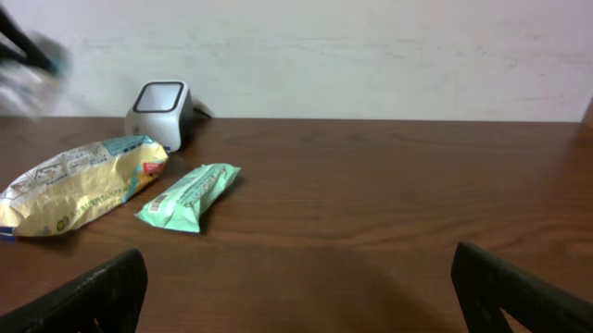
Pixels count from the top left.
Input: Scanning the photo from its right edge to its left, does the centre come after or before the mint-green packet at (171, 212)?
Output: before
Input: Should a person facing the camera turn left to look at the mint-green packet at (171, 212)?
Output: no
